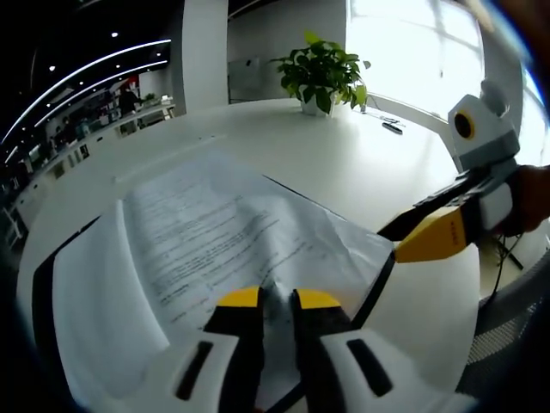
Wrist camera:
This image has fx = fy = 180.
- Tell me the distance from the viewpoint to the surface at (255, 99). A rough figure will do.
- I'd say 110 in.
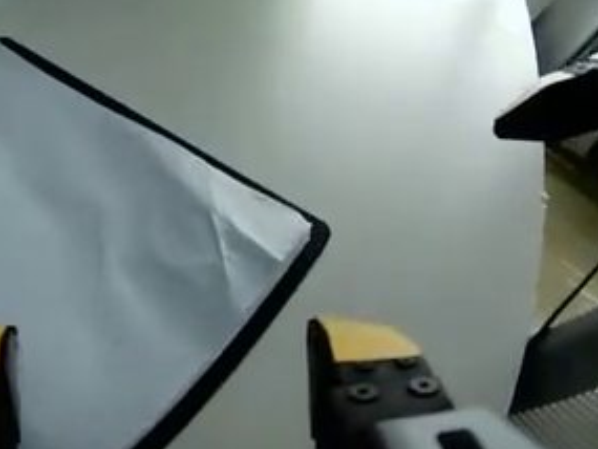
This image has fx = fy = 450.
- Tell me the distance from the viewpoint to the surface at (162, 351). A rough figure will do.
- I'd say 7 in.
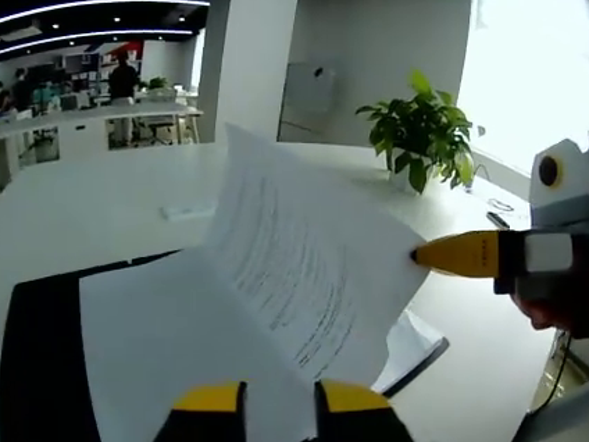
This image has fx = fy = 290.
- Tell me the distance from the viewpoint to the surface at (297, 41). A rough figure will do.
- I'd say 134 in.
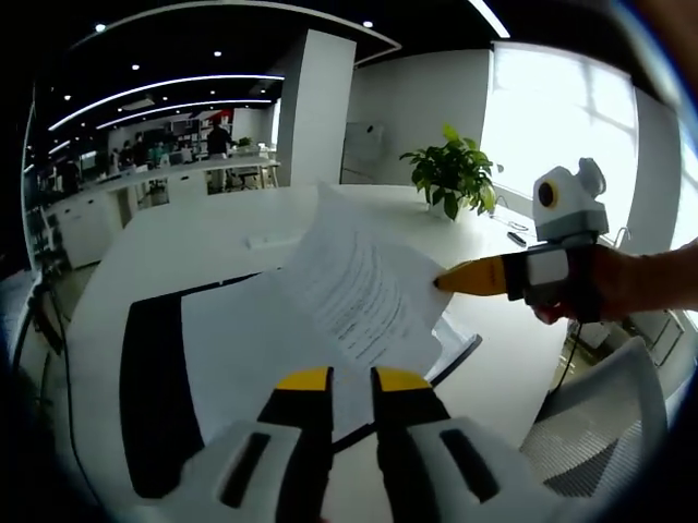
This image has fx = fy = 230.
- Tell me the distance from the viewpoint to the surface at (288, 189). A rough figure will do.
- I'd say 40 in.
